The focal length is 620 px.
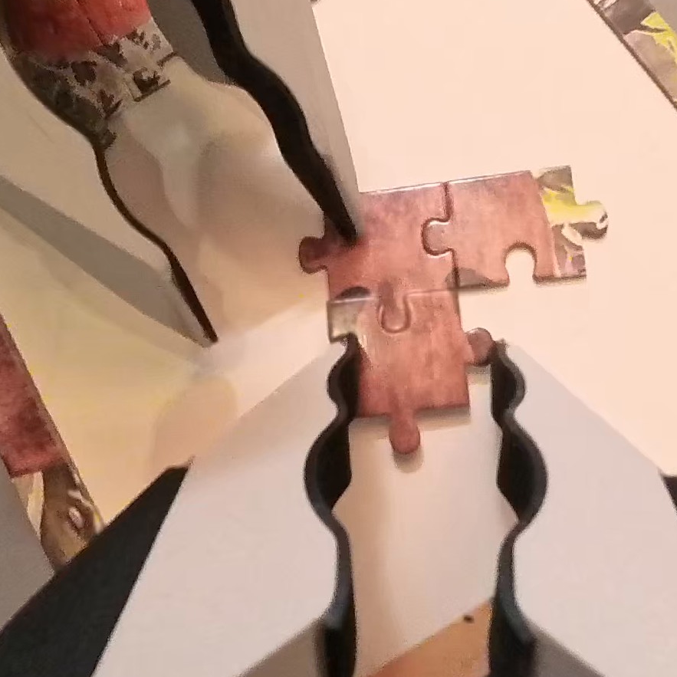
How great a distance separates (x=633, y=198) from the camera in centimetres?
15.9

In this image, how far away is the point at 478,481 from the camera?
147 millimetres

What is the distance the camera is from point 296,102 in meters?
0.146

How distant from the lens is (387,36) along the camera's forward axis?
18.9cm

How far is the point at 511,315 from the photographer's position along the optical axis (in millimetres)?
157

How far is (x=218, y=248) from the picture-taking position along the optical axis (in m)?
0.180

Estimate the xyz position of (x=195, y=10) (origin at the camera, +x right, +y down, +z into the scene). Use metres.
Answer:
(-0.028, -0.070, 0.149)

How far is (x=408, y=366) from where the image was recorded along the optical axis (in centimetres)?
15.9

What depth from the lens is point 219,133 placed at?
0.191 meters

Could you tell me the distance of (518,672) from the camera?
68 millimetres
